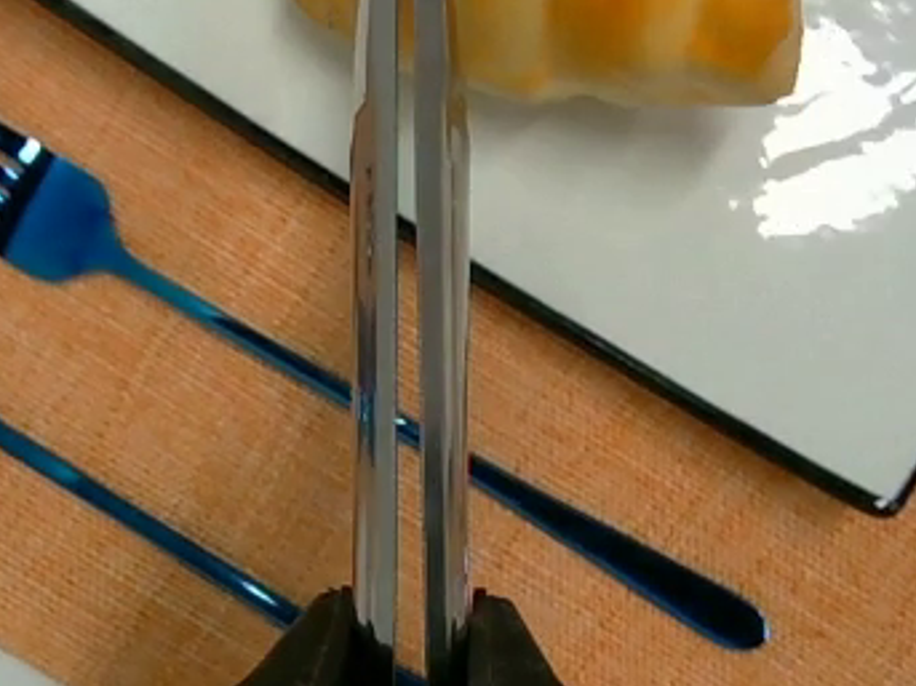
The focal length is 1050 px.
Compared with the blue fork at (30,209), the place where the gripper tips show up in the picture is lower.
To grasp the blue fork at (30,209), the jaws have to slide left.
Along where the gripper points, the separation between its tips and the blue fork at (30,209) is 3.7 in.
